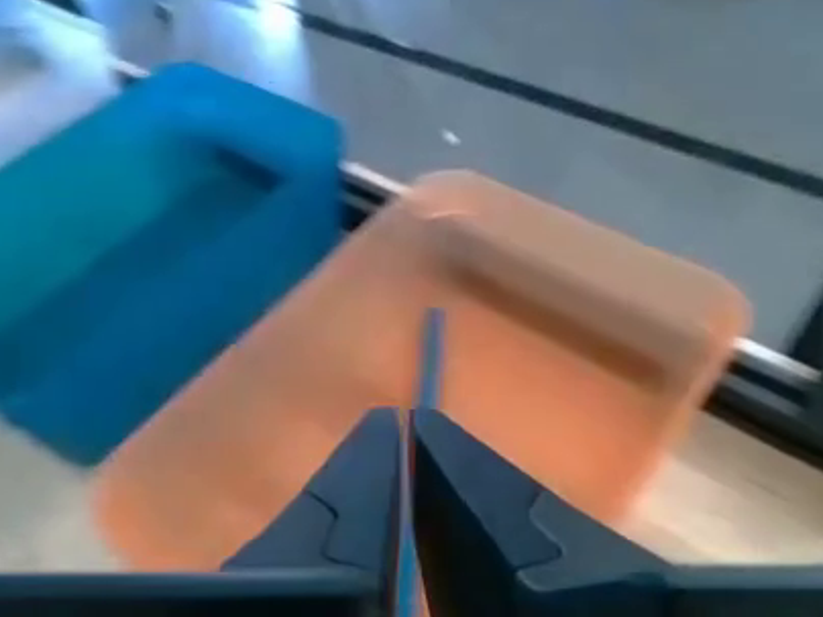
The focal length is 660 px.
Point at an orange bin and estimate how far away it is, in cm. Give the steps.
Location: (593, 328)
Opposite edges: (186, 388), (747, 321)
Apparent size = √((747 - 186)² + (388 - 321)²) = 565 px
Physical size ≈ 21.4 cm
Distance from the camera = focal length · physical size / apparent size = 660 · 21.4 / 565 = 25.0 cm
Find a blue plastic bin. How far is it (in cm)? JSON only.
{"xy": [86, 275], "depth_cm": 34.3}
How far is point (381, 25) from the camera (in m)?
1.913
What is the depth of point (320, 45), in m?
1.846
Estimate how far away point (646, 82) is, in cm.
161.9
